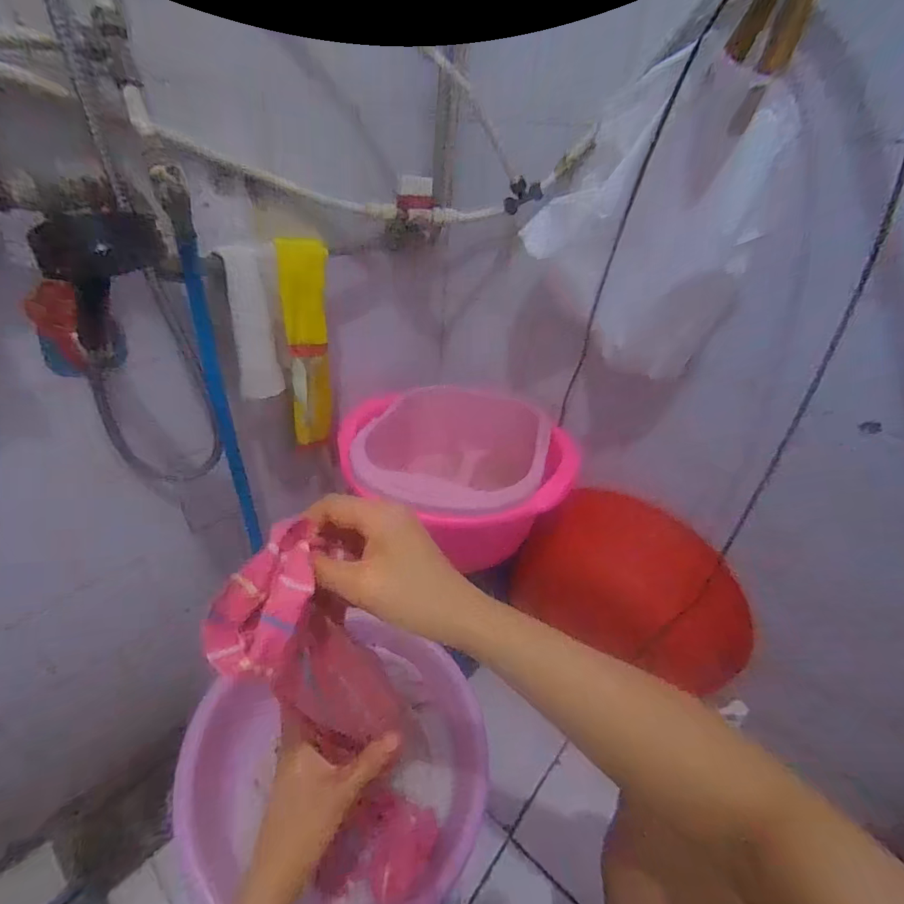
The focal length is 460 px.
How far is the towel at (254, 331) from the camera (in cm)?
61.2
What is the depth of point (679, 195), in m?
0.557
